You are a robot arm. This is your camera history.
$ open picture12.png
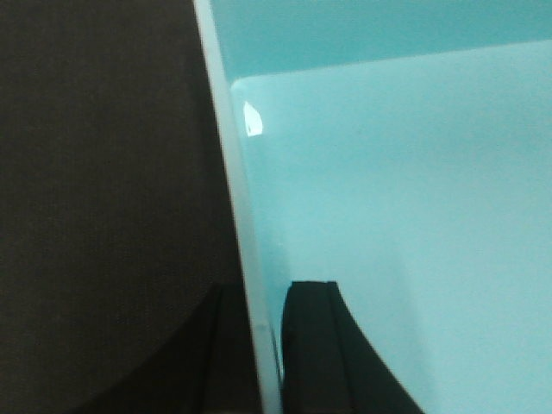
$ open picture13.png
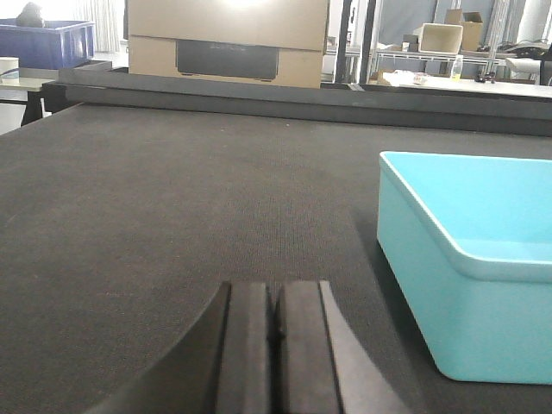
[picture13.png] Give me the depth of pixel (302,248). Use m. It's about 0.440 m away.
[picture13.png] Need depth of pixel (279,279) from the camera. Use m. It's roughly 0.384 m from the lens.
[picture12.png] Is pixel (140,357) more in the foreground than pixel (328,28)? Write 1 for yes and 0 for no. 0
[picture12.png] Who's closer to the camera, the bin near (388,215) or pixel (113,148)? the bin near (388,215)
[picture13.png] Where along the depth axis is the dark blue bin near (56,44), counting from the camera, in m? 1.498 m from the camera.
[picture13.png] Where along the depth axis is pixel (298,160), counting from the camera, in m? Depth: 0.718 m.
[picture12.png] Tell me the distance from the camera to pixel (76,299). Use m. The camera is 0.213 m from pixel (76,299).
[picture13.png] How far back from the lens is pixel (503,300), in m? Around 0.256 m.
